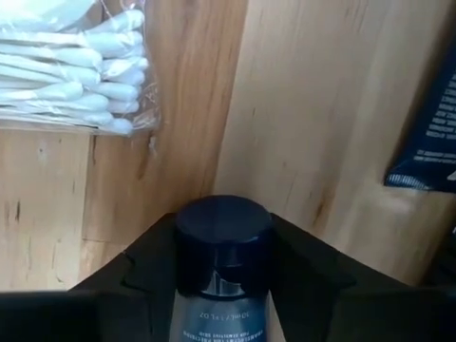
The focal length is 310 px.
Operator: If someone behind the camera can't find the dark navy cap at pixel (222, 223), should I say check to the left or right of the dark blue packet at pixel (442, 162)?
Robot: left
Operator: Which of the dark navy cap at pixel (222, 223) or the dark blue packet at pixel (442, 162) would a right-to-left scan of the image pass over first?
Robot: the dark blue packet
